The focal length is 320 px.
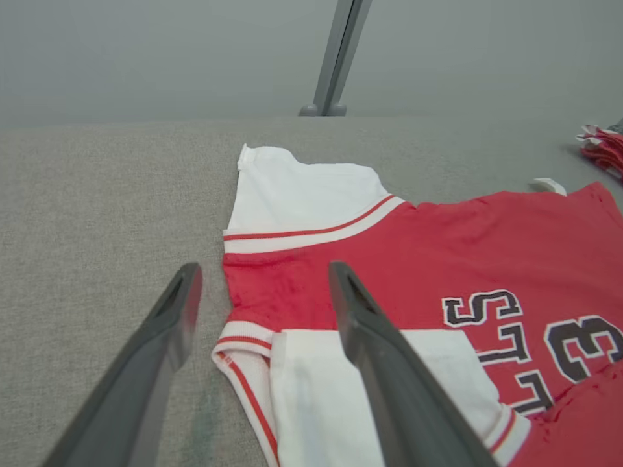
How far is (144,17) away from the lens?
1.580ft

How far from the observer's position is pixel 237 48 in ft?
1.869

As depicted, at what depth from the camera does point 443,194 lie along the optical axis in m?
0.330

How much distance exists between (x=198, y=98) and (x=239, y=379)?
1.930 feet

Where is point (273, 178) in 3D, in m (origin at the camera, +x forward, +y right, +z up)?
(0.282, -0.034, 0.048)

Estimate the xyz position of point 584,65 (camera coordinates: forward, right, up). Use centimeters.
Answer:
(86.4, 68.7, 42.4)

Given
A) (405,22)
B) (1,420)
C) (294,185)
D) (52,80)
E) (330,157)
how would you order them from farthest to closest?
(405,22)
(52,80)
(330,157)
(294,185)
(1,420)

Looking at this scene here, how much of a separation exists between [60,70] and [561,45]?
105.9 cm

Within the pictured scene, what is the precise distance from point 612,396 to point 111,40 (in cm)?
72.4

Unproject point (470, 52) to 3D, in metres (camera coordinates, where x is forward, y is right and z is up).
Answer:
(0.743, 0.347, 0.396)

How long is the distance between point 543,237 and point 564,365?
12.3 cm

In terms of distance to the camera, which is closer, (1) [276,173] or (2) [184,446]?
(2) [184,446]

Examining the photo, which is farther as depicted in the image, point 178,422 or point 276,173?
point 276,173

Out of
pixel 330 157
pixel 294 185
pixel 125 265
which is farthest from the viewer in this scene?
pixel 330 157

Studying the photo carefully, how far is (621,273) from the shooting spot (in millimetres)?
308

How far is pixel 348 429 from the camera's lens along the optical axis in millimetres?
164

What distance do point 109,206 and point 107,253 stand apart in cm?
5.0

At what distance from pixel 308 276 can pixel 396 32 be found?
63.7 centimetres

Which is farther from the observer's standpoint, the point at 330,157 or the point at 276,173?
the point at 330,157

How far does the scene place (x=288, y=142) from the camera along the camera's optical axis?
347 mm

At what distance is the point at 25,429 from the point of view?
133 millimetres

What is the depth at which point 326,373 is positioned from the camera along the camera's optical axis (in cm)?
17.8

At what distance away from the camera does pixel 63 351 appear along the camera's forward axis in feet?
0.521
